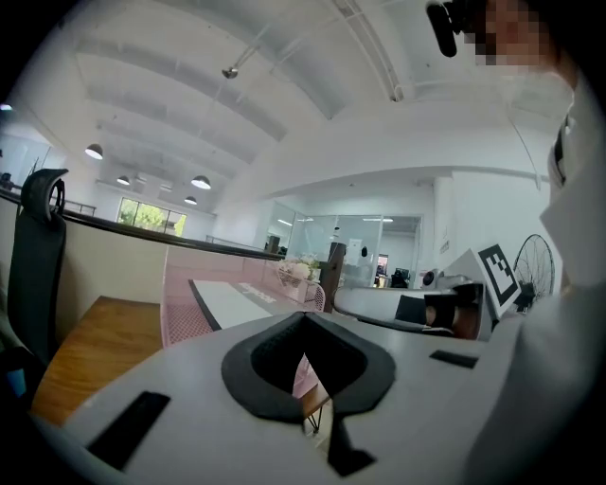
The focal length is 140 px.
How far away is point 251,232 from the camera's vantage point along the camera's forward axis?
3272 millimetres

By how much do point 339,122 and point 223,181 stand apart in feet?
14.52

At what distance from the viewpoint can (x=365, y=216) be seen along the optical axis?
3.36m

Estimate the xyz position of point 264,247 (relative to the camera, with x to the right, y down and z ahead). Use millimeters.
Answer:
(-936, 143, 3368)

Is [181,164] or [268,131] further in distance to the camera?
[181,164]

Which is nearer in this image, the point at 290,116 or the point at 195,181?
the point at 290,116

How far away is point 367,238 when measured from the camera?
3286mm

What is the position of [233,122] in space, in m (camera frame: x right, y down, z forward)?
(-1.530, -2.605, 2.398)

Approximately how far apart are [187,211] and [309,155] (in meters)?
4.99

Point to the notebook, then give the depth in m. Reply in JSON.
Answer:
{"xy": [227, 301], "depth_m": 0.201}

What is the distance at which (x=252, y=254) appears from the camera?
78.5 centimetres

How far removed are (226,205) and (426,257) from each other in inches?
219.50

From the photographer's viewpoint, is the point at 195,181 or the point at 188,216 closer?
the point at 195,181

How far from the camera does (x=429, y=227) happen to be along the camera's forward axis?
94.64 inches

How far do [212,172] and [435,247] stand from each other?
21.040ft

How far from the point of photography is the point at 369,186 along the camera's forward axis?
317.0 cm

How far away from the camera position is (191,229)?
15.163 ft

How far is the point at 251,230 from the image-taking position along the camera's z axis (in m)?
3.28
